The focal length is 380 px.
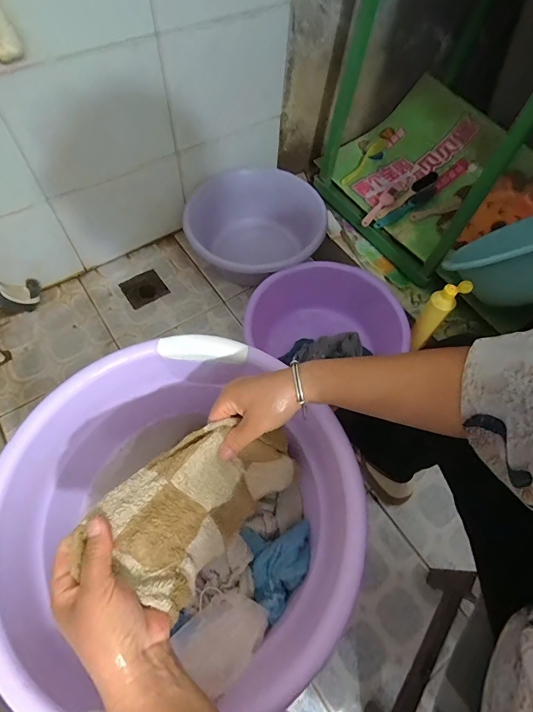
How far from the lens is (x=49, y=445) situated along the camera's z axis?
17.38 inches

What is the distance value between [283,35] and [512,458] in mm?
1054

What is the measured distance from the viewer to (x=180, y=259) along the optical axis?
1102mm

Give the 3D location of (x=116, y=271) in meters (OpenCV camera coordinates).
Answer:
(-0.423, -0.238, 1.072)

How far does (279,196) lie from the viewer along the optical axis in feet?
3.440

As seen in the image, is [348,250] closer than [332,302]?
No

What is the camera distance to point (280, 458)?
0.448 metres

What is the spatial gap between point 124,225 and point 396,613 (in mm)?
1094

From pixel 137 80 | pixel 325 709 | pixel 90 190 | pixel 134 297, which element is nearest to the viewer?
pixel 325 709

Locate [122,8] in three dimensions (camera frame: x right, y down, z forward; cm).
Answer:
(-26.5, -63.7, 70.0)

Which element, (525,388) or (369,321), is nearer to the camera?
(525,388)

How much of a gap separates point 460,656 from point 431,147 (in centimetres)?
128.3

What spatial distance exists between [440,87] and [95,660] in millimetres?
1509

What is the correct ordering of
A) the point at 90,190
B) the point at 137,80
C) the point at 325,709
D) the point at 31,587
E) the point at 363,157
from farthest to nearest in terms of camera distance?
the point at 363,157 → the point at 90,190 → the point at 137,80 → the point at 325,709 → the point at 31,587

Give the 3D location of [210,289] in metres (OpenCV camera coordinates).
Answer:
(-0.157, -0.185, 1.058)

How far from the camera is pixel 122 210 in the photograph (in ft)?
3.319

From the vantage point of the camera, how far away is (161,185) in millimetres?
1016

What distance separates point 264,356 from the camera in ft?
1.599

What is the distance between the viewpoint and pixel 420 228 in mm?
1074

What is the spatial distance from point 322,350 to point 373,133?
773 mm

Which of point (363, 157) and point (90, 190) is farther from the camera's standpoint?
point (363, 157)

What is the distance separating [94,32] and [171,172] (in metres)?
0.328

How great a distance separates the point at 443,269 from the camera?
92.8 centimetres
